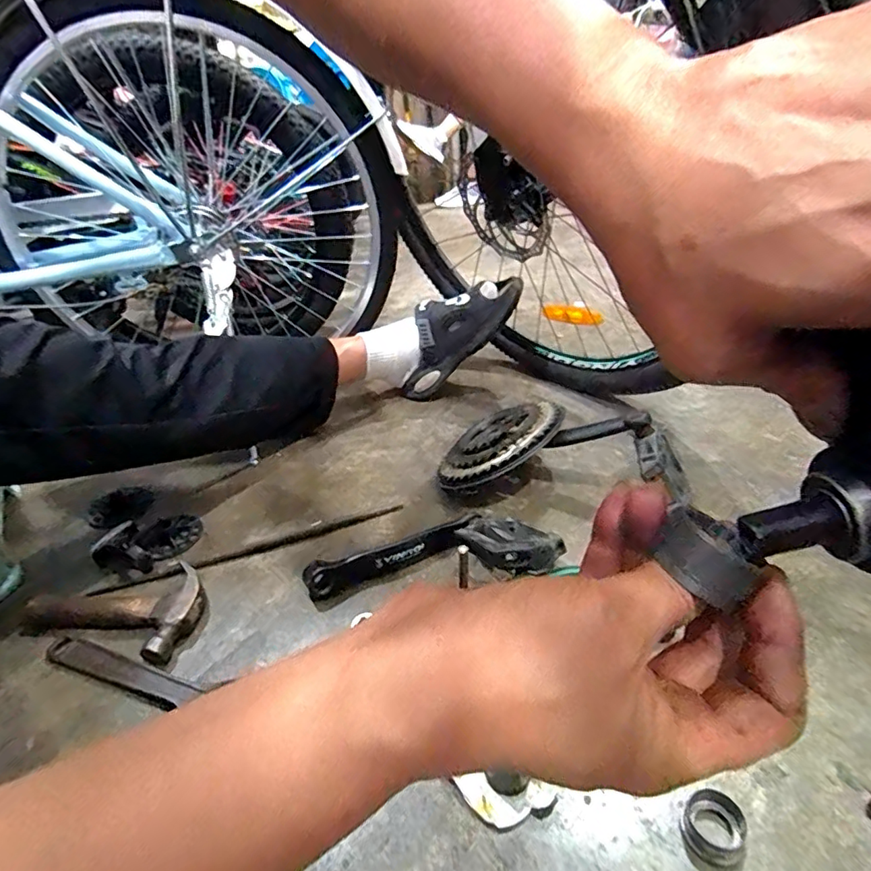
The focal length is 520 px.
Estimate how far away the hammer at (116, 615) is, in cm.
52.3
